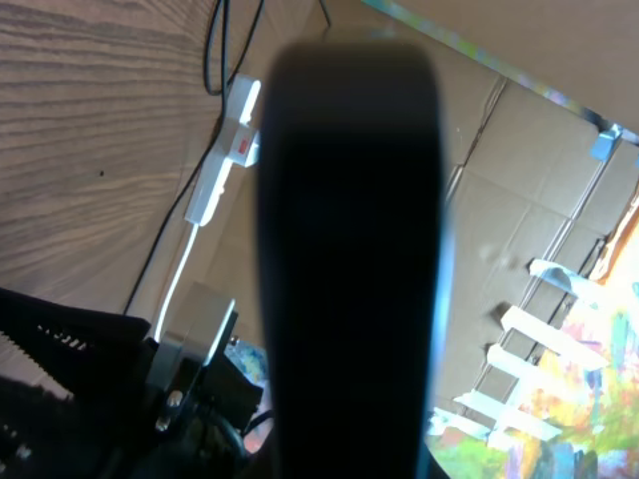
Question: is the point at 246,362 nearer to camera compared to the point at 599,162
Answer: Nope.

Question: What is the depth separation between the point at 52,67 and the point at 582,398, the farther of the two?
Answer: Around 92.2cm deeper.

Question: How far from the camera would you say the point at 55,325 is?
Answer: Estimated at 23.5cm.

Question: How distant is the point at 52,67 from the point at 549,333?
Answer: Roughly 117.3cm in a straight line.

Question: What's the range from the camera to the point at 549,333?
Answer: Depth: 107.8cm.

